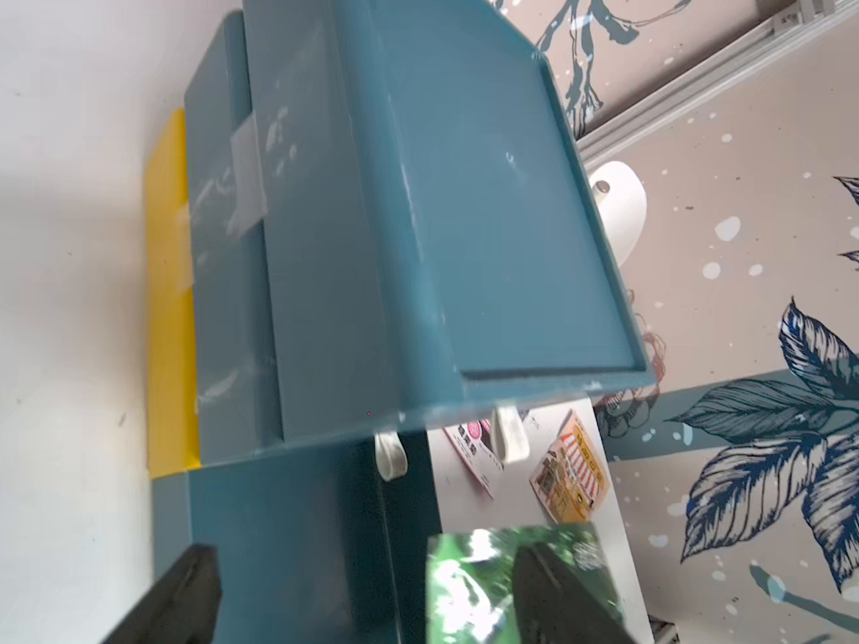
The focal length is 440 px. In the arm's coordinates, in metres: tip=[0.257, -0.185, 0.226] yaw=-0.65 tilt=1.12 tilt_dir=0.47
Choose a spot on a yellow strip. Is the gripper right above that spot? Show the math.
Yellow strip: pixel (173, 323)
Where the gripper would land: (104, 556)
Offset right in the picture ≈ -0.006 m (as if seen from straight overhead; perspective puts the point's pixel right of the landing spot)
Offset up in the picture ≈ 0.107 m
Picture right, in the arm's axes = (cos(yaw), sin(yaw)) = (cos(-0.65), sin(-0.65)) = (0.796, -0.605)
Picture up, in the arm's axes = (-sin(yaw), cos(yaw)) = (0.605, 0.796)
Move = offset right · picture right + offset up · picture up = -0.006 · (0.796, -0.605) + 0.107 · (0.605, 0.796) = (0.060, 0.089) m
New position = tip + move = (0.257, -0.185) + (0.060, 0.089) = (0.317, -0.096) m
Distance to move = √(0.060² + 0.089²) = 0.107 m
Lined up (within 0.02 m)? 0.107 ≥ 0.02, so no
